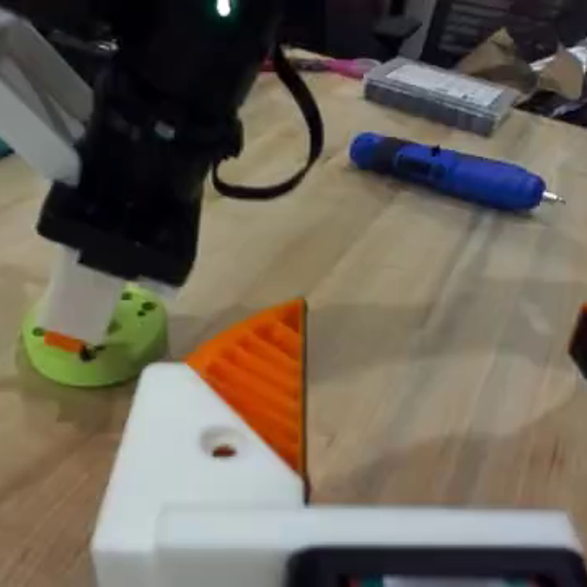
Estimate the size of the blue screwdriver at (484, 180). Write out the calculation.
Real span ≈ 23.2 cm
Edges: (351, 151), (561, 198)
Span in the image = √((561 − 351)² + (198 − 151)²) = 215 px
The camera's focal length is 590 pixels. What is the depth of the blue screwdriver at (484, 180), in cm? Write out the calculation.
Depth = focal length × real span / span in the image = 590 × 23.2 / 215 = 63.7 cm
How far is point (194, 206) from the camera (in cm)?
27.9
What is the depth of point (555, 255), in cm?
56.3
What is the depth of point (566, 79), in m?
1.073
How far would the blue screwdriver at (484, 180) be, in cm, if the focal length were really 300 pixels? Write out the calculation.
Depth = focal length × real span / span in the image = 300 × 23.2 / 215 = 32.4 cm
